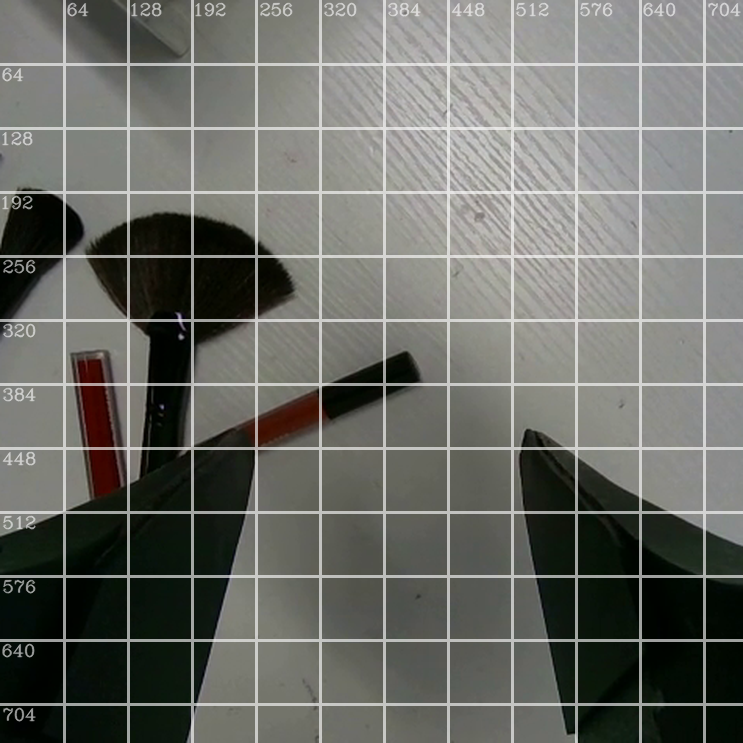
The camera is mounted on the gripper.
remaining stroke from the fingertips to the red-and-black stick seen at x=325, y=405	5.9 cm.
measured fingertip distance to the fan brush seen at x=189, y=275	13.1 cm.
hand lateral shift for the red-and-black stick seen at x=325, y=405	2.7 cm left.
